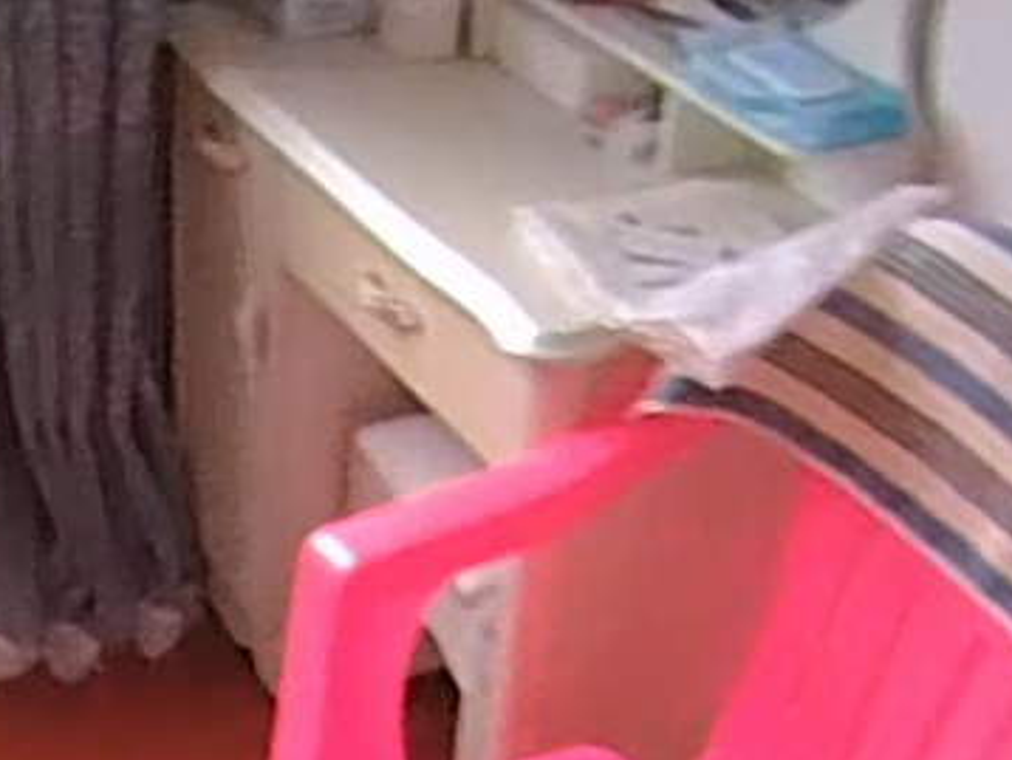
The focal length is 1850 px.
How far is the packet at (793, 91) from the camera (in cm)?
144.2
